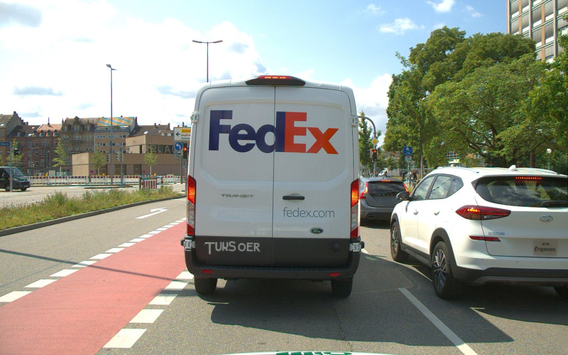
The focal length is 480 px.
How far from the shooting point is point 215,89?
5317 millimetres

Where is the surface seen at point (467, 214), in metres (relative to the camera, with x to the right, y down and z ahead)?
(2.12, 0.45, 5.65)

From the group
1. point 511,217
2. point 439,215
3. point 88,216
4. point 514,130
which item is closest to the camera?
point 511,217

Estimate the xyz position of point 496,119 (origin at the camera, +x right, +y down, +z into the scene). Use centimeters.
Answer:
(1425, -356, 3267)

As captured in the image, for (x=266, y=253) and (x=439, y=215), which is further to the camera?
(x=439, y=215)

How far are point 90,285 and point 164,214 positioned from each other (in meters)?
11.0

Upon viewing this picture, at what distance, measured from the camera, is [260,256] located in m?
5.06

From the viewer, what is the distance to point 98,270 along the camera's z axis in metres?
7.42

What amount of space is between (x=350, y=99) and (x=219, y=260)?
2.21 meters

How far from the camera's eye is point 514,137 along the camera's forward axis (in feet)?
88.7

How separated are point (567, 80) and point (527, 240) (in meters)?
14.4

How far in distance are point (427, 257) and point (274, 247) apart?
9.91ft

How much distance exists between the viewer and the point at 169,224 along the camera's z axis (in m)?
14.0

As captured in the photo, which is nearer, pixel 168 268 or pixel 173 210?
pixel 168 268

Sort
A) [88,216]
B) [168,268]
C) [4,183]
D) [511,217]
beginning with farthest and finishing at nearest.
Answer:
[4,183]
[88,216]
[168,268]
[511,217]

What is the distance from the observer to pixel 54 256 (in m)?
8.56

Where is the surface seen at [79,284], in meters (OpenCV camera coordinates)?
(-2.92, 1.45, 6.66)

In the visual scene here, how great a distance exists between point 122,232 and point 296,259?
322 inches

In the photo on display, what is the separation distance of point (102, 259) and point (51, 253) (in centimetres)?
136

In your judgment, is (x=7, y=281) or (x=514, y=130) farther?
(x=514, y=130)

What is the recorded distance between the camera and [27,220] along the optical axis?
12.5 m

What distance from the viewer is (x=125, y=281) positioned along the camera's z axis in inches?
268

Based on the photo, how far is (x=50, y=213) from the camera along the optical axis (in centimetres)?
1480
